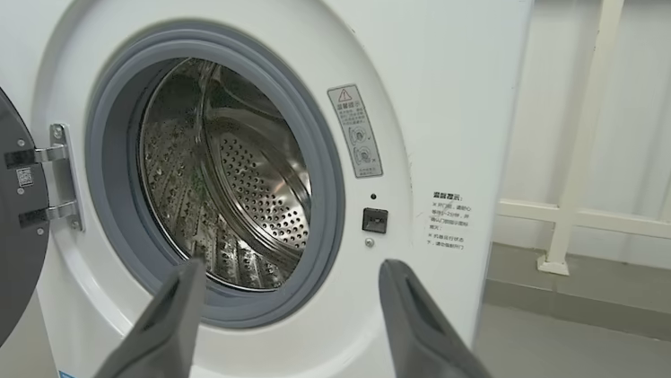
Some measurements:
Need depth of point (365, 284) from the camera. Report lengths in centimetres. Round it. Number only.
41
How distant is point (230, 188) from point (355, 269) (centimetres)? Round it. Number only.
38
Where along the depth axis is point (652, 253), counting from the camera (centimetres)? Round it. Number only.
113
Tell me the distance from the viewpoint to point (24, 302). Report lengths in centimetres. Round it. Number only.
45
